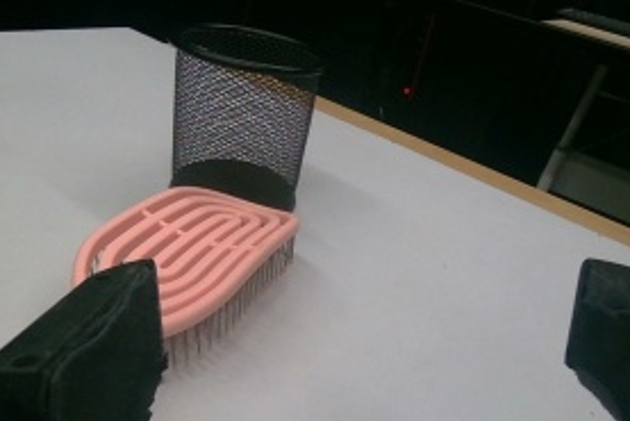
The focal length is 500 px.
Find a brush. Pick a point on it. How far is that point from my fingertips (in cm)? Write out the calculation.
Where the fingertips would meet: pixel (363, 288), depth ~ 11.2 cm
Brush: pixel (217, 240), depth ~ 22.5 cm
Ahead = object depth - fingertip depth = 22.5 - 11.2 = 11.3 cm
Right of the fingertips ~ -5.7 cm
Down from the fingertips ~ -1.4 cm
Distance = sqrt(ahead**2 + right**2 + down**2) = sqrt(11.3**2 + (-5.7)**2 + (-1.4)**2) = 12.7 cm
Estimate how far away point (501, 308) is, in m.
0.29
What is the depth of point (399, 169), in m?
0.43
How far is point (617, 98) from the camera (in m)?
1.47
